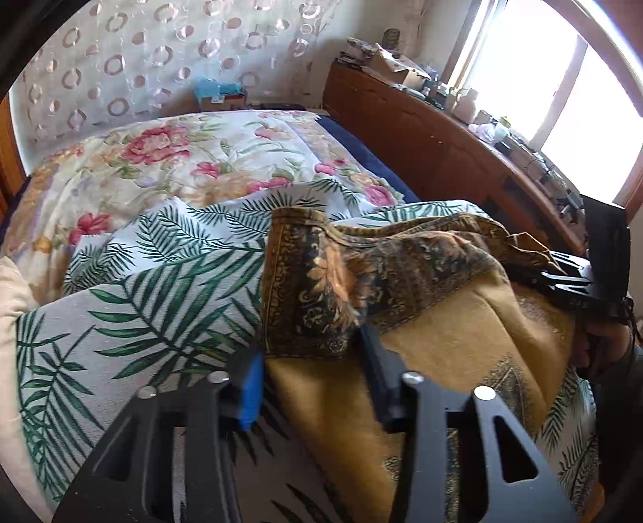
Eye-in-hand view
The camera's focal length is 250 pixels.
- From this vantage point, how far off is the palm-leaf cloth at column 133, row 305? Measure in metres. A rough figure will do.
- The camera is separated from the palm-leaf cloth at column 133, row 305 by 0.11 m.
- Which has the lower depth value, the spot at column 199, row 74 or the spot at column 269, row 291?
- Comparing the spot at column 199, row 74 with the spot at column 269, row 291, the nearer to the camera is the spot at column 269, row 291.
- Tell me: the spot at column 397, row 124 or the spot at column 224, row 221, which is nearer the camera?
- Between the spot at column 397, row 124 and the spot at column 224, row 221, the one closer to the camera is the spot at column 224, row 221.
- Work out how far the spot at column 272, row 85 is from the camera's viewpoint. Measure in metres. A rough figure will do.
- In camera coordinates, the spot at column 272, row 85 has a depth of 1.34 m.
